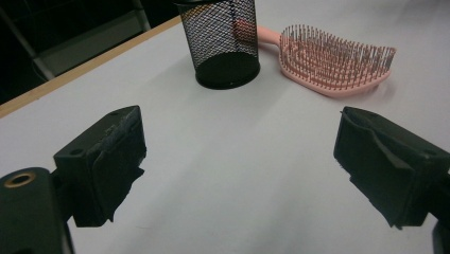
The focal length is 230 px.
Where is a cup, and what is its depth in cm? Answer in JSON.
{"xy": [223, 42], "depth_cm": 23.6}
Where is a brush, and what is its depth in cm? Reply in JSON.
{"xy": [334, 64], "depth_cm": 24.4}
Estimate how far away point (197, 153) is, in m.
0.198
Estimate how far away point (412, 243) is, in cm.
12.6
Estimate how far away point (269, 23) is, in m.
0.397
